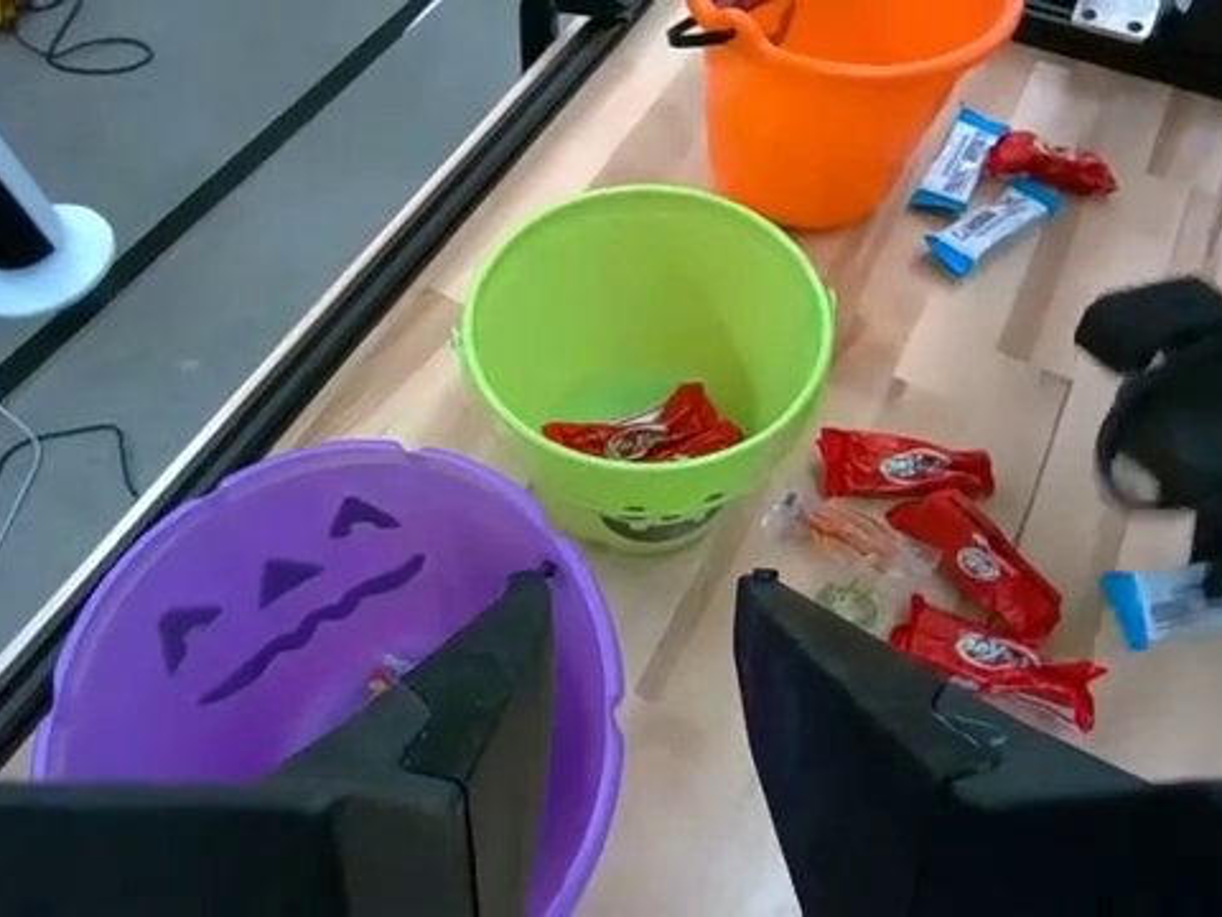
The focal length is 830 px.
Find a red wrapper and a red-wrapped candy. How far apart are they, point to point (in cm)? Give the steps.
Red wrapper: at (940, 520), depth ~ 39.2 cm
Red-wrapped candy: at (981, 658), depth ~ 35.9 cm
Gap in the image plane ~ 5.8 cm
Depth gap = 39.2 - 35.9 = 3.3 cm
Straight-line distance = sqrt(gap in the image plane**2 + depth gap**2) = sqrt(5.8**2 + 3.3**2) = 6.7 cm
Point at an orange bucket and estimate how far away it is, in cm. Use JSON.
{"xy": [833, 72], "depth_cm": 37.6}
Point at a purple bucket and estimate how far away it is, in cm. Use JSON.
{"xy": [388, 523], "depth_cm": 32.1}
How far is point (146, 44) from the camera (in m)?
2.008
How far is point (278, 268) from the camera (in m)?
1.620
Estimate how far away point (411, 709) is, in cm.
6.9
